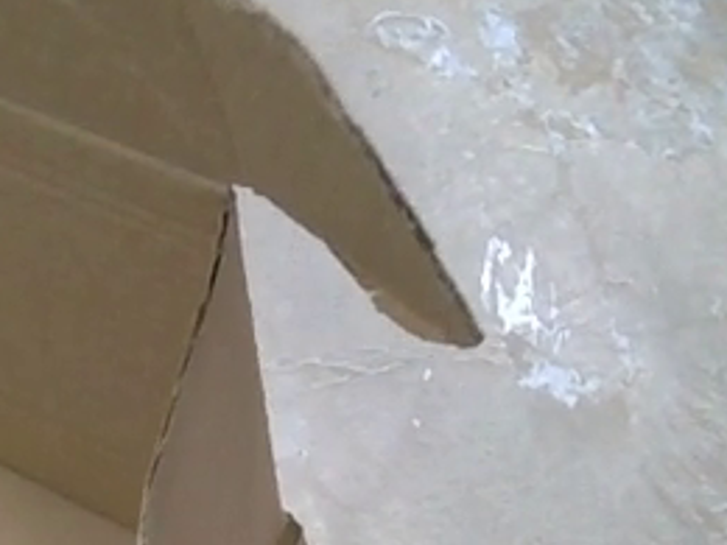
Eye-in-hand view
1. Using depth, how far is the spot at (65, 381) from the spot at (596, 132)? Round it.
about 15cm
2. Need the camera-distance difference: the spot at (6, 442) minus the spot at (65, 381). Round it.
about 4cm
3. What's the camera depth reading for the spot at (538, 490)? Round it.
about 27cm
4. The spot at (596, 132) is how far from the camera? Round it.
about 31cm
